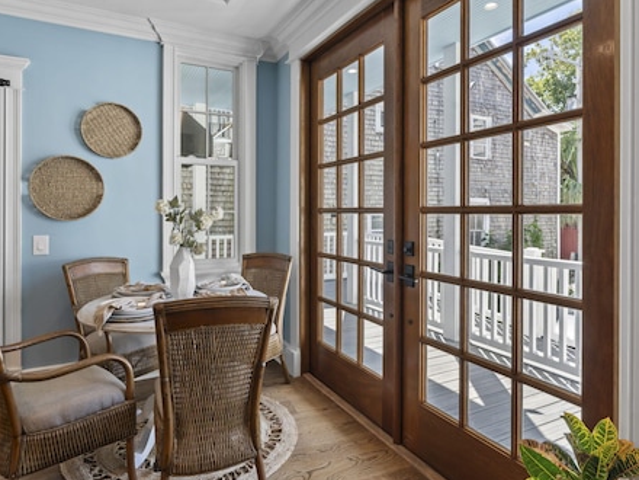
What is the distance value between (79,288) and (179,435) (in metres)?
1.66

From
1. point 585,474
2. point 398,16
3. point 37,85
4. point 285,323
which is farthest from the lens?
point 285,323

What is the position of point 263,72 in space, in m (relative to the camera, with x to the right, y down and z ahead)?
(-0.46, -1.39, 3.60)

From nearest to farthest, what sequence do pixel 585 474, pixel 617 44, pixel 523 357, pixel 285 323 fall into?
1. pixel 585 474
2. pixel 617 44
3. pixel 523 357
4. pixel 285 323

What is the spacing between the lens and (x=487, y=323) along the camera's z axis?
1.84m

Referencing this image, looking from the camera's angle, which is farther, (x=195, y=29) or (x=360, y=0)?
(x=195, y=29)

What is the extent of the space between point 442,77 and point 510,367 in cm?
126

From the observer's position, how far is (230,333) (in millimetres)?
1645

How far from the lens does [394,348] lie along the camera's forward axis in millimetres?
2346

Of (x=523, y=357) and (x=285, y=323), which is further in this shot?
(x=285, y=323)

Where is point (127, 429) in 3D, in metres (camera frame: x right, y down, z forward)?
(-0.81, 0.79, 1.90)

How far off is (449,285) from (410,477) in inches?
35.2

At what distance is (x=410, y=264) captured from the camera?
2243 mm

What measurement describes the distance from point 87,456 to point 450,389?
1.81 metres

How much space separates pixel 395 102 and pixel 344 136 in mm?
625

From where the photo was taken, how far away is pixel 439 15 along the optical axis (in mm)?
2017

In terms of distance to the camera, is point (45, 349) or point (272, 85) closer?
point (45, 349)

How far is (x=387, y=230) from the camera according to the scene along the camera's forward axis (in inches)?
93.3

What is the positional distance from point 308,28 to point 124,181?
167 centimetres

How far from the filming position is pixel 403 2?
2214 millimetres

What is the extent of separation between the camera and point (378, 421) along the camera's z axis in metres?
2.53

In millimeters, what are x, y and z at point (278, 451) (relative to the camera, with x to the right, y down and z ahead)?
(-208, 1048, 2281)

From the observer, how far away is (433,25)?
6.75ft
